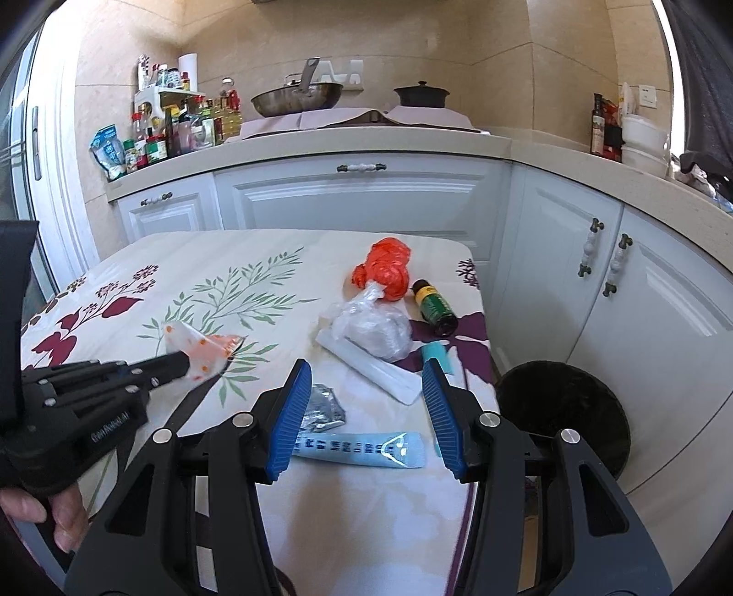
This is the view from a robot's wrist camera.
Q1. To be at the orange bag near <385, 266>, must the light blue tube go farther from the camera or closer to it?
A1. farther

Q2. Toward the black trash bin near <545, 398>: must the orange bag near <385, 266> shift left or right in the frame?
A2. right

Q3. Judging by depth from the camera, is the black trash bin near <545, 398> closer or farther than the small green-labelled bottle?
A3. farther

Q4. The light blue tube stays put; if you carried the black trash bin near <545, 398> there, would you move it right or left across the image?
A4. left

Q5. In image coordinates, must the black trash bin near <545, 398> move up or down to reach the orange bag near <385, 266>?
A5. up

